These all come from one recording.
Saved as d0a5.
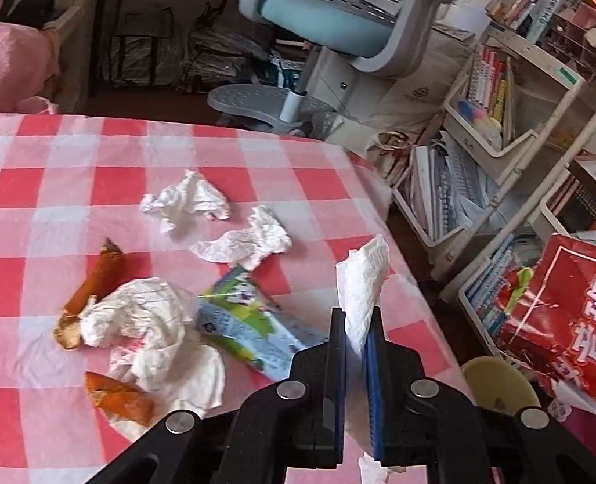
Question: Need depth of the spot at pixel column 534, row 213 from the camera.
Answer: I'd say 65.1 cm.

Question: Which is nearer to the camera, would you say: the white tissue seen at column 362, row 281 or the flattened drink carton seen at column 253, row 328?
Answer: the white tissue

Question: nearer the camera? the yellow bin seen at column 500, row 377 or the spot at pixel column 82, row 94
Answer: Should be the yellow bin seen at column 500, row 377.

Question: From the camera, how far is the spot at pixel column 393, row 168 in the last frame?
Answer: About 98.2 cm.

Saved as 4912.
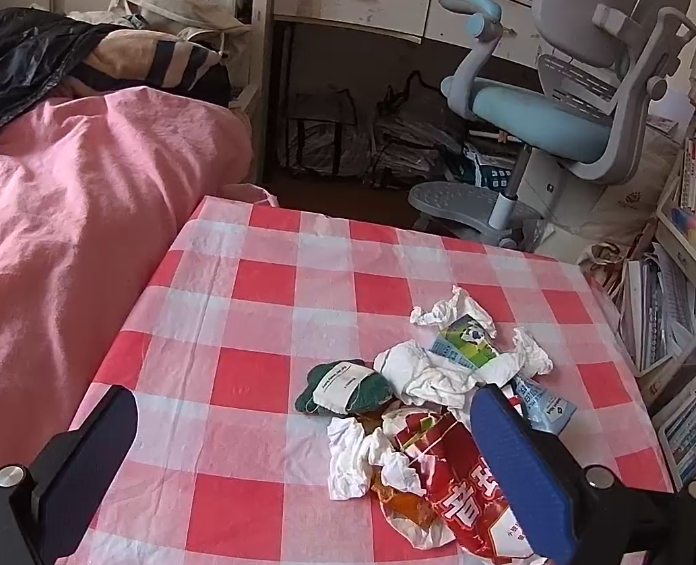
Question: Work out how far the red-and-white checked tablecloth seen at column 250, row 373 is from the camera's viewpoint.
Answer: 30.0 cm or so.

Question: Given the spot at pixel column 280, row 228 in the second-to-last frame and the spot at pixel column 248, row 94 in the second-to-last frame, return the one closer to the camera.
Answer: the spot at pixel column 280, row 228 in the second-to-last frame

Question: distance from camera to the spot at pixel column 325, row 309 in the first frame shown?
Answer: The depth is 29.5 cm.

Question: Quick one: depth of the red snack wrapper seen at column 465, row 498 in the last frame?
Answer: Approximately 21.6 cm.

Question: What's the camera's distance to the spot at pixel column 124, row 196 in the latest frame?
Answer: It's about 38.0 cm away.

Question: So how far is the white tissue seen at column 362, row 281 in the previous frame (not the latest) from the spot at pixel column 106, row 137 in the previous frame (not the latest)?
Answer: Around 35.6 cm, point to point.

